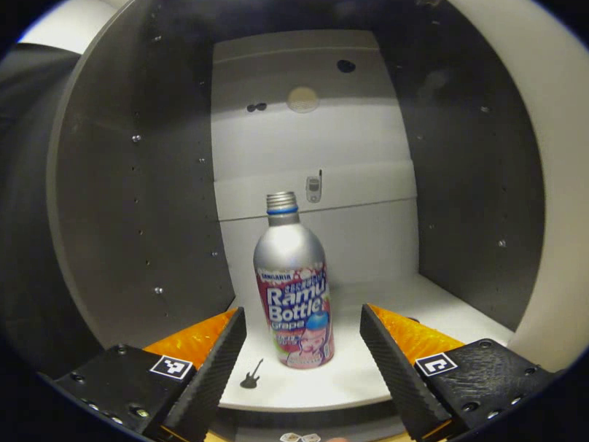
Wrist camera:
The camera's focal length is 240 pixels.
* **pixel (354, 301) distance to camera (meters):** 0.335
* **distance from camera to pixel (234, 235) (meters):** 0.394
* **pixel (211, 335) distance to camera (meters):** 0.108
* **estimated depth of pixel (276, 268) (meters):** 0.180
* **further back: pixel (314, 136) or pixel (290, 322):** pixel (314, 136)
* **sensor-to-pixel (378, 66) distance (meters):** 0.349
